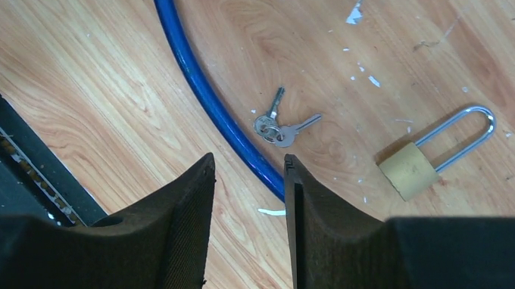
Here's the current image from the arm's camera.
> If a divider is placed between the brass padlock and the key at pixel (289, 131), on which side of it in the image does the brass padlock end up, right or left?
right
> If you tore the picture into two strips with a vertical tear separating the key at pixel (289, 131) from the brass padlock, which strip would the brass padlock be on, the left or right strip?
right
